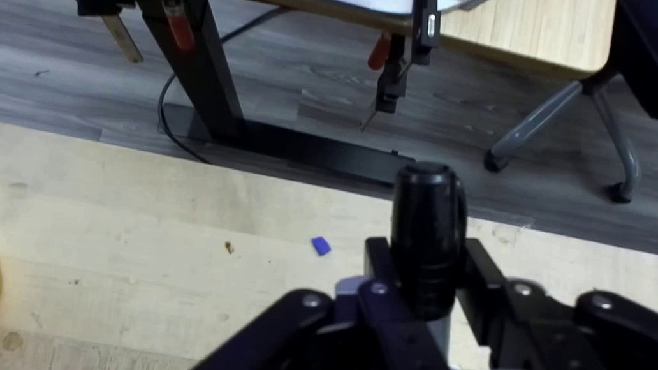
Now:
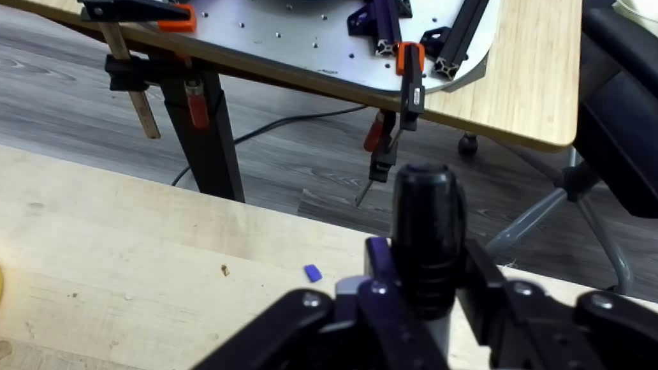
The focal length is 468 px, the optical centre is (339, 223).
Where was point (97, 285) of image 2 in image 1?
[98, 270]
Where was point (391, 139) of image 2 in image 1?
[401, 68]
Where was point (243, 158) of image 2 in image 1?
[235, 57]
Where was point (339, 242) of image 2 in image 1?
[348, 210]
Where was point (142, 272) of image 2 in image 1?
[143, 253]
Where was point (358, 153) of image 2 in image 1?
[360, 47]
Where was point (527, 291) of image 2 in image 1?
on the gripper
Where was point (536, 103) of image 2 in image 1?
[566, 20]
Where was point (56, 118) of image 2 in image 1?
[25, 18]
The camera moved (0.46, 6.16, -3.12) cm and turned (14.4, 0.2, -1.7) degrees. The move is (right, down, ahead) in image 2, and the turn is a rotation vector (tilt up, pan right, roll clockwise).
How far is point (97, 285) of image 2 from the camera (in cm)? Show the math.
Same point in image 1: (98, 270)
Lens distortion: small
With the camera's turn undone = (98, 270) rotated by (-14.4, -0.2, 1.7) degrees = (79, 387)
Shift in y = 387 − 285 = 102 px
Pixels from centre = 387 − 223 = 164 px
Depth = (focal length × move down − pixels from centre × move ahead) / shift = (468 × 6.16 − 164 × (-3.12)) / 102 = (2882.88 − (-511.68)) / 102 = 3394.56 / 102 = 33.3 cm
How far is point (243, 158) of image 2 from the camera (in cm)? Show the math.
Same point in image 1: (235, 57)
Lens distortion: small
With the camera's turn undone = (235, 57) rotated by (-14.4, -0.2, 1.7) degrees = (242, 178)
Shift in y = 178 − 158 = 20 px
Pixels from centre = 178 − 223 = -45 px
Depth = (focal length × move down − pixels from centre × move ahead) / shift = (468 × 6.16 − (-45) × (-3.12)) / 20 = (2882.88 − 140.4) / 20 = 2742.48 / 20 = 137.1 cm
